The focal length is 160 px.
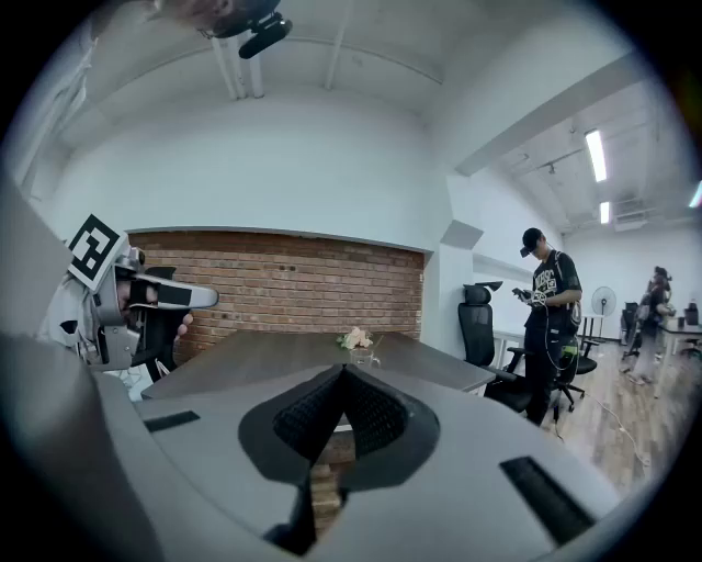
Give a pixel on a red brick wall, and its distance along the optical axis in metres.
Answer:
(297,291), 1.089 metres

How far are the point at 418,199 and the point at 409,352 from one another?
1155mm

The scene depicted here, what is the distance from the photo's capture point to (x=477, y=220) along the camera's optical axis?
1.086 m

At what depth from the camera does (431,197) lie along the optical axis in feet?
3.946

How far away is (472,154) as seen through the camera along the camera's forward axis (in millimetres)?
877

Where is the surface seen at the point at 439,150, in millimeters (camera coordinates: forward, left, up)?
(1153, -818, 1196)

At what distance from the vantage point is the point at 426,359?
28.02 inches

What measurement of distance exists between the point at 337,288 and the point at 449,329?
0.928 meters

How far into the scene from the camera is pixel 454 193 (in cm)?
104.2

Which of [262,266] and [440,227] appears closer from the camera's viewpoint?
[262,266]

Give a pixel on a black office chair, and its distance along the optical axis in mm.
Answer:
[479,319], 1065 mm

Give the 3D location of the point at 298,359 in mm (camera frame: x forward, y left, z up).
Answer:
(661, 215, -329)

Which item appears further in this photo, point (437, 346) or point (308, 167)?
point (437, 346)

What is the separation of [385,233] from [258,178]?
3.113ft

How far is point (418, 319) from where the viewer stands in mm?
1313

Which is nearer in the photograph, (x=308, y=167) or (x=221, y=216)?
(x=221, y=216)

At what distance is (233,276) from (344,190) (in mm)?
961

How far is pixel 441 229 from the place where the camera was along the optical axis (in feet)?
3.706

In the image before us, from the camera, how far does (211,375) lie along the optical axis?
1.334ft
